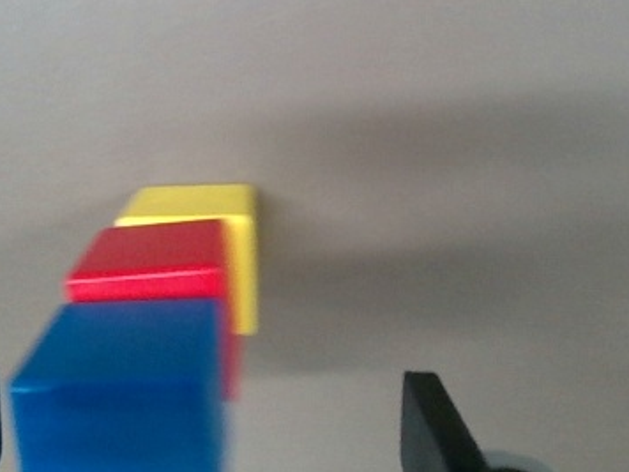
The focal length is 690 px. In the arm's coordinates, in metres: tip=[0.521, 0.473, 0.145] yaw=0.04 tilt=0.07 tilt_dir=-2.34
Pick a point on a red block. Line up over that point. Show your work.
Red block: at (147, 267)
Spot straight below the gripper: (209, 383)
Error right in the picture ≈ -0.025 m
Error up in the picture ≈ 0.012 m
Picture right, in the arm's axes = (cos(yaw), sin(yaw)) = (cos(0.04), sin(0.04)) = (0.999, 0.040)
Picture up, in the arm's axes = (-sin(yaw), cos(yaw)) = (-0.040, 0.999)
Move = error right × picture right + error up × picture up = -0.025 × (0.999, 0.040) + 0.012 × (-0.040, 0.999) = (-0.025, 0.011) m
New position = tip + move = (0.521, 0.473) + (-0.025, 0.011) = (0.496, 0.484) m
Length of the move = √((-0.025)² + 0.011²) = 0.027 m
Already lined up (within 0.02 m)? 0.027 ≥ 0.02, so no
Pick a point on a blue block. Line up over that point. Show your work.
Blue block: at (117, 430)
Spot straight below the gripper: (209, 383)
Error right in the picture ≈ -0.022 m
Error up in the picture ≈ -0.009 m
Picture right, in the arm's axes = (cos(yaw), sin(yaw)) = (cos(0.04), sin(0.04)) = (0.999, 0.040)
Picture up, in the arm's axes = (-sin(yaw), cos(yaw)) = (-0.040, 0.999)
Move = error right × picture right + error up × picture up = -0.022 × (0.999, 0.040) + (-0.009) × (-0.040, 0.999) = (-0.022, -0.010) m
New position = tip + move = (0.521, 0.473) + (-0.022, -0.010) = (0.499, 0.463) m
Length of the move = √((-0.022)² + (-0.010)²) = 0.024 m
Already lined up (within 0.02 m)? 0.024 ≥ 0.02, so no
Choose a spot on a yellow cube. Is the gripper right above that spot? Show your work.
Yellow cube: at (198, 211)
Spot straight below the gripper: (209, 383)
Error right in the picture ≈ -0.015 m
Error up in the picture ≈ 0.015 m
Picture right, in the arm's axes = (cos(yaw), sin(yaw)) = (cos(0.04), sin(0.04)) = (0.999, 0.040)
Picture up, in the arm's axes = (-sin(yaw), cos(yaw)) = (-0.040, 0.999)
Move = error right × picture right + error up × picture up = -0.015 × (0.999, 0.040) + 0.015 × (-0.040, 0.999) = (-0.016, 0.014) m
New position = tip + move = (0.521, 0.473) + (-0.016, 0.014) = (0.505, 0.487) m
Length of the move = √((-0.016)² + 0.014²) = 0.021 m
Lined up (within 0.02 m)? 0.021 ≥ 0.02, so no
